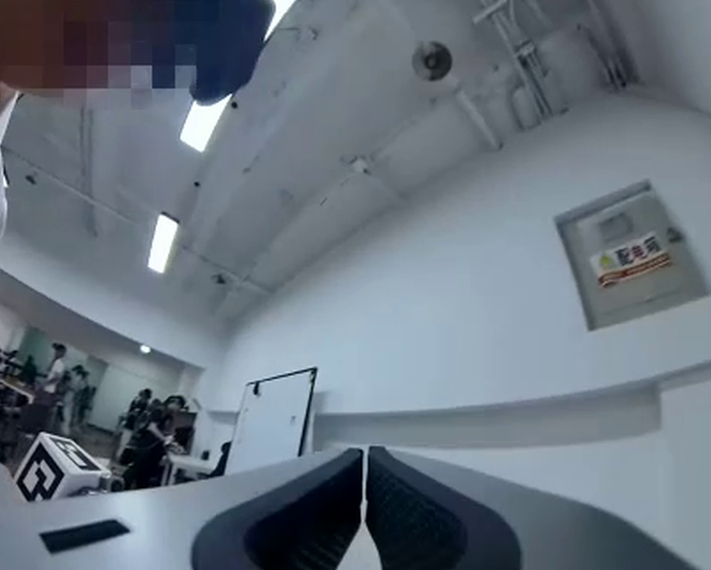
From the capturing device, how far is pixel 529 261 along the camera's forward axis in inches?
41.78

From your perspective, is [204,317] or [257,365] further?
[204,317]

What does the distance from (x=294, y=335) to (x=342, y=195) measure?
1.359 m

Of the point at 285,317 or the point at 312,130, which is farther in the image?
the point at 285,317

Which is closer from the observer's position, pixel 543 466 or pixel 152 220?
pixel 543 466

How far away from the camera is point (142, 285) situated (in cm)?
379.0

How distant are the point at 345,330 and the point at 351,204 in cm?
112.4

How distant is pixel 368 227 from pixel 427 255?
3.092 ft

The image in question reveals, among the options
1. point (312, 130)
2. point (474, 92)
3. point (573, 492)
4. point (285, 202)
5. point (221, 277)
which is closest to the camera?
point (573, 492)

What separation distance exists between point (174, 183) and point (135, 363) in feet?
11.234

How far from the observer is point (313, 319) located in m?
2.370

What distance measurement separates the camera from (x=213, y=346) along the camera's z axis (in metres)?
4.357

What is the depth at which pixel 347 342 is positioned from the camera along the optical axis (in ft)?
5.905

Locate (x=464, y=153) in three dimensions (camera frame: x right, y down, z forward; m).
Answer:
(0.777, -0.975, 1.777)

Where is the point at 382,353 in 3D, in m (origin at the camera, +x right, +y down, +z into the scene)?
(0.157, 0.392, 1.491)

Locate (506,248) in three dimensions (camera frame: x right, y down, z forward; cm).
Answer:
(73.5, -19.0, 119.2)

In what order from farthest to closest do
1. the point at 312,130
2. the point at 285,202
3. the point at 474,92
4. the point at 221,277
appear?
1. the point at 221,277
2. the point at 285,202
3. the point at 312,130
4. the point at 474,92

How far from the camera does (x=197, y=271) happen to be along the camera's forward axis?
3761 mm

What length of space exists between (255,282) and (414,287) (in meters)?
2.631

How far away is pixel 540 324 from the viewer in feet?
2.921

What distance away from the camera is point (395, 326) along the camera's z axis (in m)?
1.524

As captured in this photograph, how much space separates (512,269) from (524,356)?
0.424 metres

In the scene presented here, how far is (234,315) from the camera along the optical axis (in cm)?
457.9
